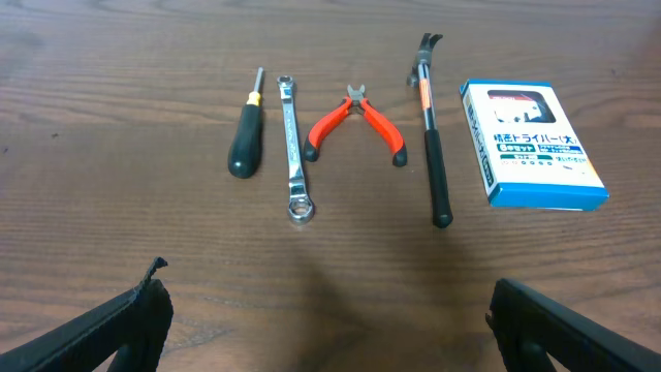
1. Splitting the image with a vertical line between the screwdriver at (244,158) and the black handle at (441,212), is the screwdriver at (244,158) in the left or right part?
left
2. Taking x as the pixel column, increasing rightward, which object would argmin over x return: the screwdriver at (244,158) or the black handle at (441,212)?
the screwdriver
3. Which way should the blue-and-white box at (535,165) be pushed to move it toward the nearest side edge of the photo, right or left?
right
